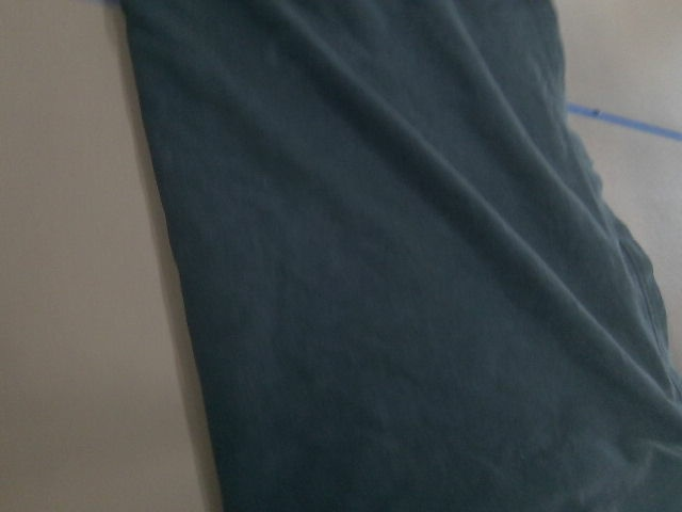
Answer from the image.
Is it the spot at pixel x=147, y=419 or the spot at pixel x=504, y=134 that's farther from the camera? Out of the spot at pixel x=147, y=419 and the spot at pixel x=504, y=134, the one further from the camera is the spot at pixel x=504, y=134.
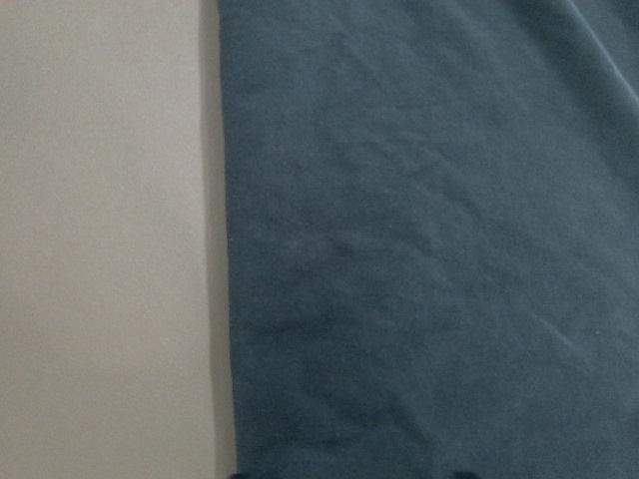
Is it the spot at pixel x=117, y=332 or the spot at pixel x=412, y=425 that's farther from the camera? Out of the spot at pixel x=117, y=332 and the spot at pixel x=412, y=425, the one further from the camera is the spot at pixel x=412, y=425.
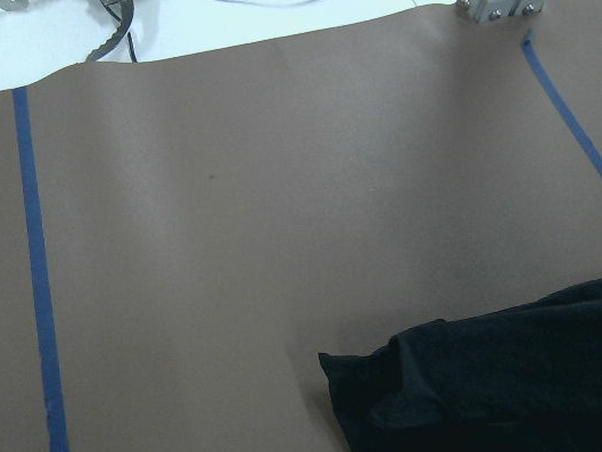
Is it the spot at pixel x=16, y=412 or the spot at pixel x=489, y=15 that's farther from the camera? Out of the spot at pixel x=16, y=412 and the spot at pixel x=489, y=15, the one further from the camera is the spot at pixel x=489, y=15.
